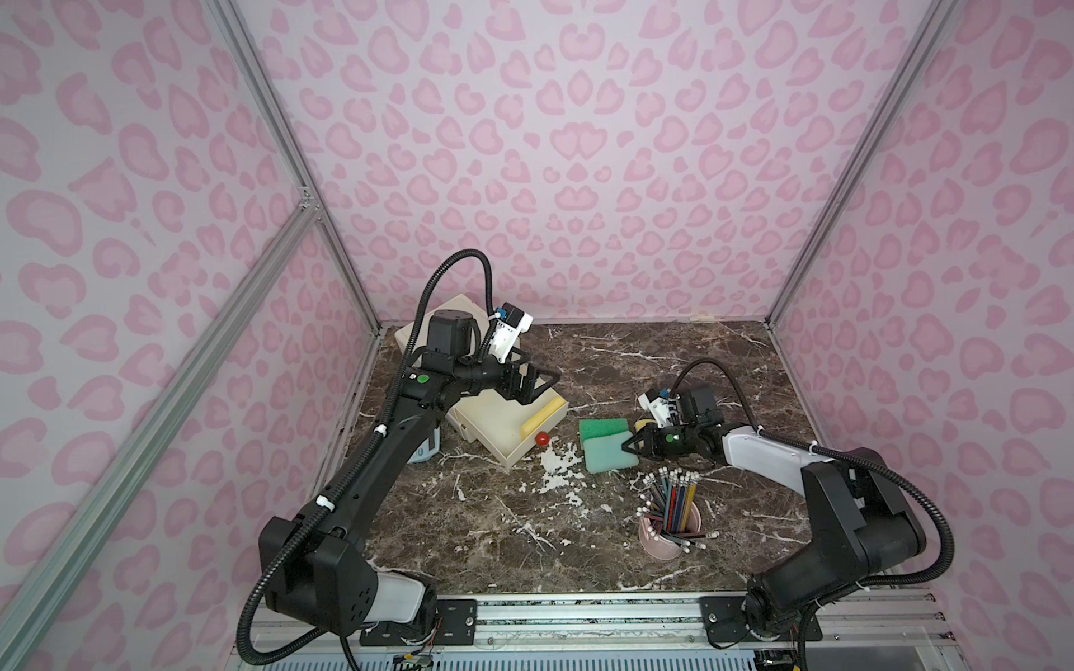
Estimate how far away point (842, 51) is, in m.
0.77
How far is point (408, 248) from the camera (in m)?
1.07
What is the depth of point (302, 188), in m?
0.92
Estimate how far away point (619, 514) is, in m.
0.88
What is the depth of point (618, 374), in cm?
111.9
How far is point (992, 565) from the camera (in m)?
0.68
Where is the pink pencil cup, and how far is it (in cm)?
(656, 548), 82.5 cm
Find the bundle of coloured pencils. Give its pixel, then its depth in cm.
(667, 497), 77.7 cm
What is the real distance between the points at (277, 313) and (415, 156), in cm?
44.3
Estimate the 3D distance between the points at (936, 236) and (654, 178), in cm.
53.5
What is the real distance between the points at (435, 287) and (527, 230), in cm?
58.3
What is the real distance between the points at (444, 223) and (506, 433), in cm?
53.6
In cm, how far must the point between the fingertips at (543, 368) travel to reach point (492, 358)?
11.3
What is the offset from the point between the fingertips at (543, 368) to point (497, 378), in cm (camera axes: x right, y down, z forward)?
-7.4, 1.5, -8.6
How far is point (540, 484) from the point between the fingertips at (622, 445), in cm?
19.9
